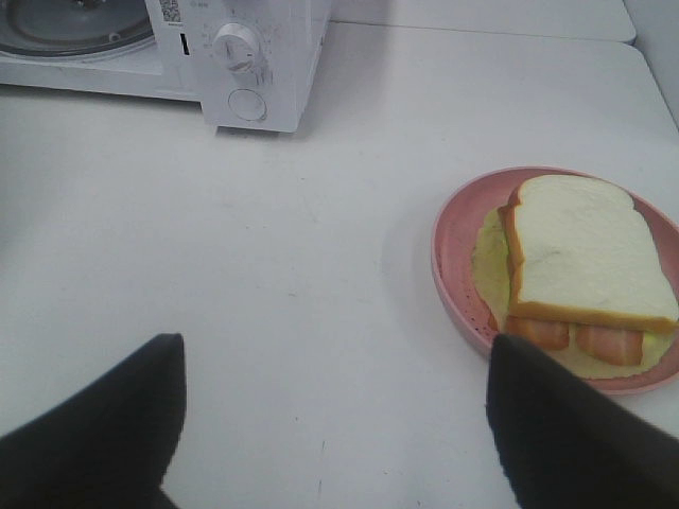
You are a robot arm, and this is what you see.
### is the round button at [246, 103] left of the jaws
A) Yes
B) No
A

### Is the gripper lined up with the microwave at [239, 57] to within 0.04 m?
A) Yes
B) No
B

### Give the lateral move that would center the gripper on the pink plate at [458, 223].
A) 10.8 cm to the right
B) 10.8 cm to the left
A

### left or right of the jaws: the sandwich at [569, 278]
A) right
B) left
A

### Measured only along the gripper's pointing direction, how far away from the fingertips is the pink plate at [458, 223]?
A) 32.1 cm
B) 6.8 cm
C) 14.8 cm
A

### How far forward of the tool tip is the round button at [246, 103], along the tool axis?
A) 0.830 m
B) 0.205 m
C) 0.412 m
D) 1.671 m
C

